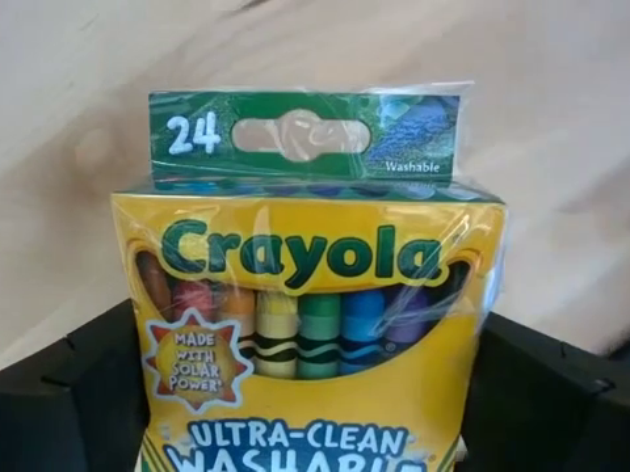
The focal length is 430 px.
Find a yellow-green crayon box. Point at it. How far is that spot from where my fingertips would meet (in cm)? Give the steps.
Where the fingertips would meet: at (296, 315), depth ≈ 11.0 cm
Yellow-green crayon box: at (313, 256), depth ≈ 7.6 cm
Ahead = object depth - fingertip depth = 7.6 - 11.0 = -3.4 cm
Right of the fingertips ≈ 0.0 cm
Down from the fingertips ≈ -1.6 cm
Total distance = √(ahead² + right² + down²) = √((-3.4)² + 0.0² + (-1.6)²) = 3.8 cm
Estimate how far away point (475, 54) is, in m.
0.156
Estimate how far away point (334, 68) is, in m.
0.147
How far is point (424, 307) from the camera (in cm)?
7.8
